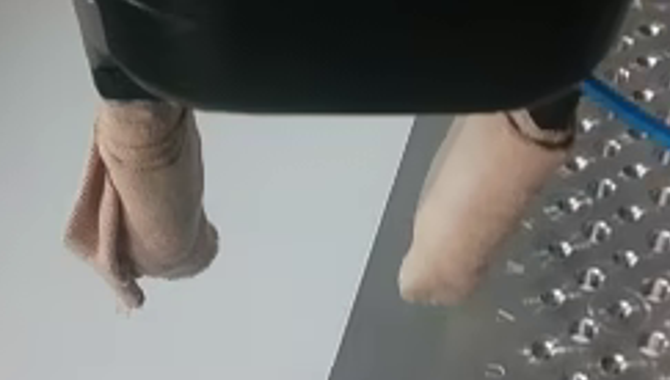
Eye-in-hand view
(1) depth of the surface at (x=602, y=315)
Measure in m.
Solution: About 0.272 m.
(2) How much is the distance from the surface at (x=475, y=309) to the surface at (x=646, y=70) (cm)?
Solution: Around 13.3 cm, point to point.
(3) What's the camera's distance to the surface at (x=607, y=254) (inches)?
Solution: 11.3 in.
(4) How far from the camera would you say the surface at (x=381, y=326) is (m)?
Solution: I'd say 0.279 m.
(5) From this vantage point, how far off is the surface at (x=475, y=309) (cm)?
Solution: 27.9 cm.
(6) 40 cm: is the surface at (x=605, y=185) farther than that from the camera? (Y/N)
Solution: N
